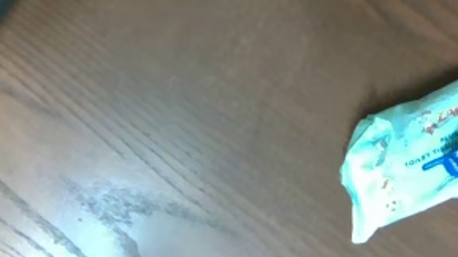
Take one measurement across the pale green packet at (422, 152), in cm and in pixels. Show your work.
True span ≈ 6.5 cm
Edge pixels: (402, 103), (443, 200)
Apparent span = √((443 − 402)² + (200 − 103)²) = 105 px
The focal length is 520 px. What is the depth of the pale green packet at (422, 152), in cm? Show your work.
Distance from the camera = focal length × true span / apparent span = 520 × 6.5 / 105 = 32.2 cm
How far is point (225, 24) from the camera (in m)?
0.37
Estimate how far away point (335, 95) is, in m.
0.37
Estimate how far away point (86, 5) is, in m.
0.38
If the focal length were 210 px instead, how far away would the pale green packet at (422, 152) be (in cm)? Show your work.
Distance from the camera = focal length × true span / apparent span = 210 × 6.5 / 105 = 13.0 cm
